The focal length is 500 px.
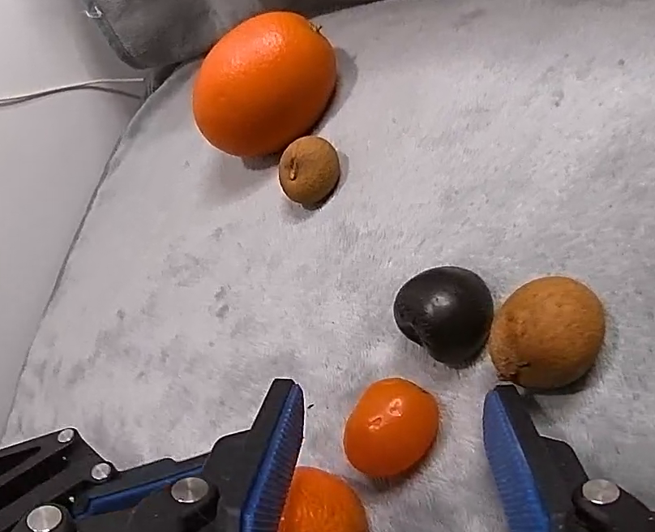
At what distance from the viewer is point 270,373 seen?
0.595 ft

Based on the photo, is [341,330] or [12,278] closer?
[341,330]

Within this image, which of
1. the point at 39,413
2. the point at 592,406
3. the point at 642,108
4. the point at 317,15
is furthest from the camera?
the point at 39,413

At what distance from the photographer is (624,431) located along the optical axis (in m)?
0.098

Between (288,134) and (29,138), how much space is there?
0.285 m

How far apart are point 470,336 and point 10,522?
0.155 m

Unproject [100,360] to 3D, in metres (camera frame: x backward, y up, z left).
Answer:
(-0.273, -0.055, 0.137)

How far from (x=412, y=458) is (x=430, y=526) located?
20mm

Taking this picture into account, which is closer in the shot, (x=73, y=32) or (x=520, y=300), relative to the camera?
(x=520, y=300)

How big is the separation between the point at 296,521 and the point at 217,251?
0.493 ft

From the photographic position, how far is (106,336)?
11.04 inches

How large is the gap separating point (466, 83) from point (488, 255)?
7.8 cm

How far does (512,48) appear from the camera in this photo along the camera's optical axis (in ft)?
0.567

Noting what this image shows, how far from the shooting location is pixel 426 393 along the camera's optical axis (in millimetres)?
130

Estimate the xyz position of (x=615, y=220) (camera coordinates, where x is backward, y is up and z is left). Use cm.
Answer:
(-12.1, 1.3, -7.9)

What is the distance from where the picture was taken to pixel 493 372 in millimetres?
127

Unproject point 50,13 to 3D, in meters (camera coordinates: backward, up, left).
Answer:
(-0.355, 0.222, 0.254)

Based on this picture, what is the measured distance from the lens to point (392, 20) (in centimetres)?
23.4

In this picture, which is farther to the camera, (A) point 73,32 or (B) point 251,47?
(A) point 73,32

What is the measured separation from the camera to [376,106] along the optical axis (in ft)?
0.689

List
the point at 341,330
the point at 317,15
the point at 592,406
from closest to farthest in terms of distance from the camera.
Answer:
the point at 592,406 → the point at 341,330 → the point at 317,15

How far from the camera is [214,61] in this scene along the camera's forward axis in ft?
0.714

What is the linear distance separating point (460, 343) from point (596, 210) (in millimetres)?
54
